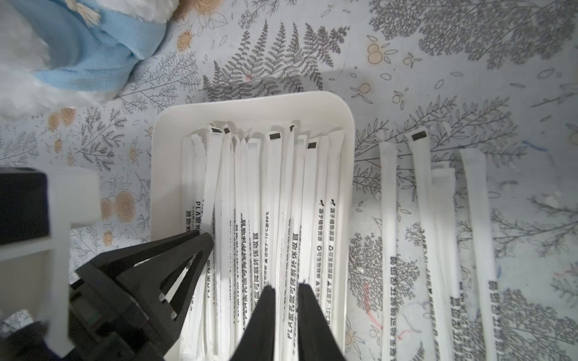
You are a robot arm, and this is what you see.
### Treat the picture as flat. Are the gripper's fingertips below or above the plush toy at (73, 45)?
below

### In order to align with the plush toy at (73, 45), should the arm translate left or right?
left

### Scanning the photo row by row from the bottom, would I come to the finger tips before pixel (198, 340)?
no

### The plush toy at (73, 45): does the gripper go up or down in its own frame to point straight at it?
up

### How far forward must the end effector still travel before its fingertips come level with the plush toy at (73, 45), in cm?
14.2

